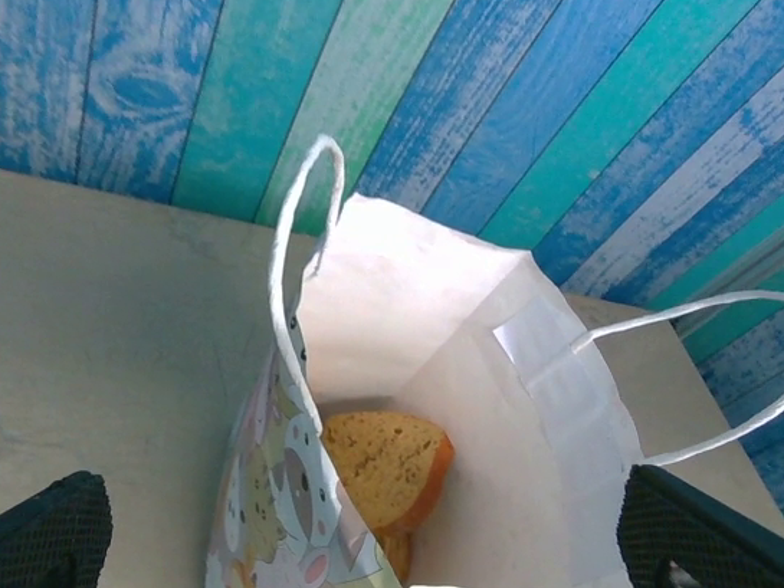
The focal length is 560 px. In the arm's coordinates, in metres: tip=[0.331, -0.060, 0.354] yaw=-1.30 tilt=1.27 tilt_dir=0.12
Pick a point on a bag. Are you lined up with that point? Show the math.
Bag: pixel (420, 318)
Going straight down, the gripper lands: below the picture
Error right in the picture ≈ 0.109 m
Error up in the picture ≈ 0.203 m
Picture right, in the arm's axes = (cos(yaw), sin(yaw)) = (cos(-1.30), sin(-1.30)) = (0.267, -0.964)
Picture up, in the arm's axes = (-sin(yaw), cos(yaw)) = (0.964, 0.267)
Move = error right × picture right + error up × picture up = 0.109 × (0.267, -0.964) + 0.203 × (0.964, 0.267) = (0.225, -0.051) m
Target = tip + move = (0.331, -0.060) + (0.225, -0.051) = (0.556, -0.111) m
Length of the move = √(0.225² + (-0.051)²) = 0.231 m
Lined up (within 0.02 m)? 0.231 ≥ 0.02, so no
